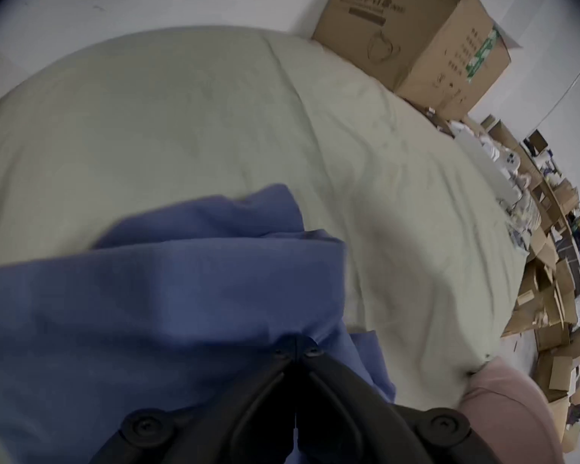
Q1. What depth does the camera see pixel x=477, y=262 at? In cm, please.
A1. approximately 21.3 centimetres

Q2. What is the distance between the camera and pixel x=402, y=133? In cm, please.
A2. approximately 32.3 centimetres

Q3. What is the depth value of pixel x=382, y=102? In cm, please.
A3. approximately 39.6 centimetres

